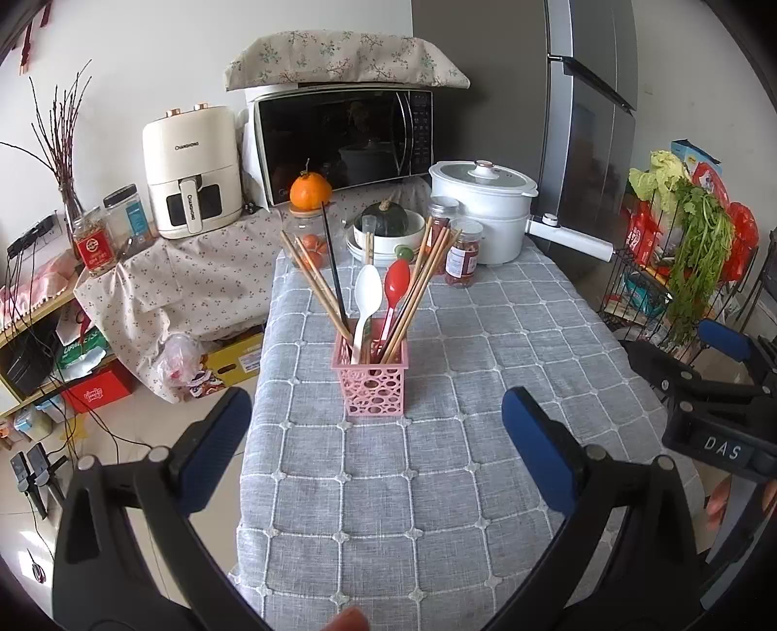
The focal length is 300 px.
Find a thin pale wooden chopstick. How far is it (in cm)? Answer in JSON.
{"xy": [344, 331], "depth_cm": 32.3}
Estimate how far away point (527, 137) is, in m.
0.624
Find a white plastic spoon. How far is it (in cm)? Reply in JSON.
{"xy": [368, 288], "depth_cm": 31.7}
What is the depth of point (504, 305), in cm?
50.2
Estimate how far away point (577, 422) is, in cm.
30.5
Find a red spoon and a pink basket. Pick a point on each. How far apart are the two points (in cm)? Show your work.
Red spoon: at (397, 277), depth: about 31.1 cm
Pink basket: at (373, 389), depth: about 31.3 cm
Gap in the image plane: about 12.2 cm
Depth gap = 31.3 - 31.1 = 0.2 cm
Straight-line distance = sqrt(gap in the image plane^2 + depth gap^2) = sqrt(12.2^2 + 0.2^2) = 12.2 cm
